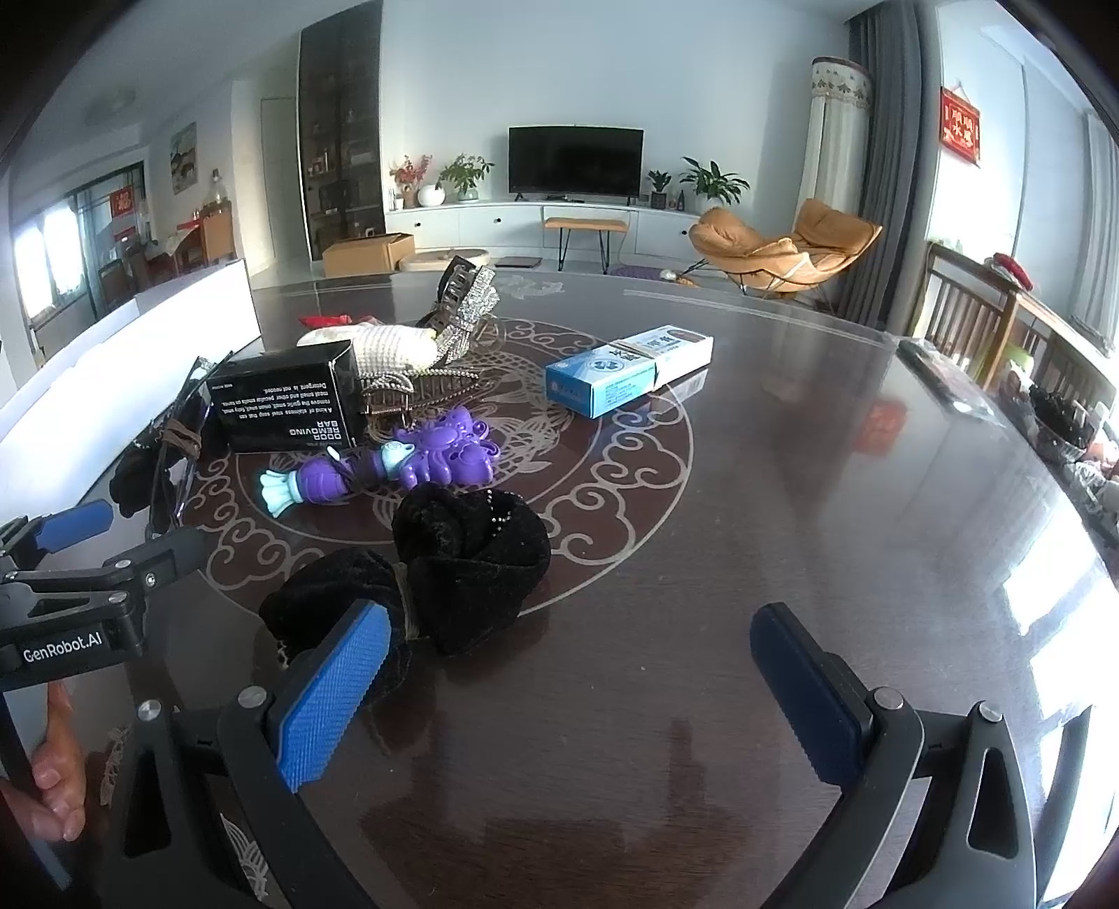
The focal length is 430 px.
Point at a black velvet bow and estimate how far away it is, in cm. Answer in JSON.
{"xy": [475, 554], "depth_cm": 15.8}
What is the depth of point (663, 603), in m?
0.177
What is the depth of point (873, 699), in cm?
6.0
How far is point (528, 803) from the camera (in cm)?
11.4
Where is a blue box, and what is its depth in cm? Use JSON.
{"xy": [592, 383], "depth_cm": 25.6}
